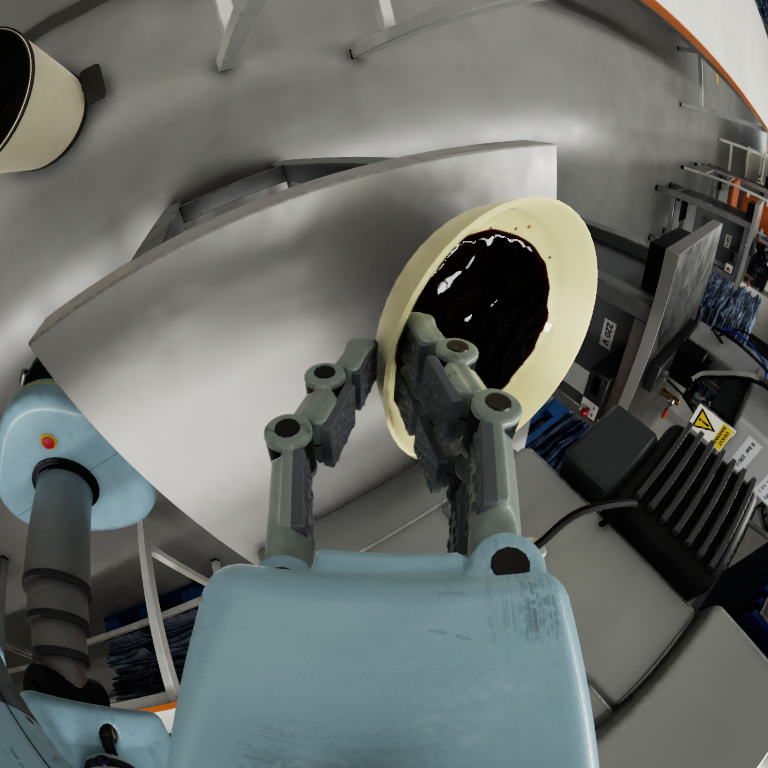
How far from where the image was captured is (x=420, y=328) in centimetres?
12.6

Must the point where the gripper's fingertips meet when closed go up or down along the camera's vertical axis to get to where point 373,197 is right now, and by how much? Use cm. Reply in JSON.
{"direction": "up", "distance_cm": 8.6}

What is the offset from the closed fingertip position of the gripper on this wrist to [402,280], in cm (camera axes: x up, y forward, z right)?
(3.3, -1.5, 0.6)

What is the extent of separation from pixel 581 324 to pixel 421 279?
5.49 inches

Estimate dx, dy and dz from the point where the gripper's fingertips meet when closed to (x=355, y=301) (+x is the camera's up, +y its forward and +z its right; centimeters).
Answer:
(3.8, 4.2, -1.7)

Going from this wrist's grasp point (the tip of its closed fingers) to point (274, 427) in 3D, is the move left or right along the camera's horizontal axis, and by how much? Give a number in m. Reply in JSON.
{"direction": "left", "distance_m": 0.034}

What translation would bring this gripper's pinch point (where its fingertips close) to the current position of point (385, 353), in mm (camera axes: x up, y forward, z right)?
(4, -14, -1)

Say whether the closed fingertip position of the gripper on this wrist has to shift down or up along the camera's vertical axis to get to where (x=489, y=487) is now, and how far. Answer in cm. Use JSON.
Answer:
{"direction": "down", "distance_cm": 2.9}

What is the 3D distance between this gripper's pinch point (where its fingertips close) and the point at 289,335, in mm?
64

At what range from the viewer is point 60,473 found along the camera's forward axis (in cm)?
54.5

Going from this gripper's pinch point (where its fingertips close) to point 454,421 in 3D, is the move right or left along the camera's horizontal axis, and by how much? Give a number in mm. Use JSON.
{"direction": "right", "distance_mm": 19}

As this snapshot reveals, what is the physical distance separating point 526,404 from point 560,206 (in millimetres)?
132

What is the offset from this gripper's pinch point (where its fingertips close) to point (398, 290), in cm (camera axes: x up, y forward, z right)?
(2.9, -1.5, 0.4)

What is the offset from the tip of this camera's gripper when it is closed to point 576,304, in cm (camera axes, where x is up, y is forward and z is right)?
(4.3, 4.7, 11.9)

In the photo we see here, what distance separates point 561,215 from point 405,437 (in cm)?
13.3

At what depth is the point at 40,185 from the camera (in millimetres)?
426

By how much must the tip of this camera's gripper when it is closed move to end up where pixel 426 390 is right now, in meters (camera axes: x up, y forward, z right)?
(-0.009, -0.031, 0.013)

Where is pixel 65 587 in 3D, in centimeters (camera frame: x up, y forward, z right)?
(-37.9, 37.7, -59.3)

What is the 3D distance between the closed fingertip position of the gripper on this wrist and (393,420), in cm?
2.5

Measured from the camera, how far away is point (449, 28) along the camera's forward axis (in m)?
0.646
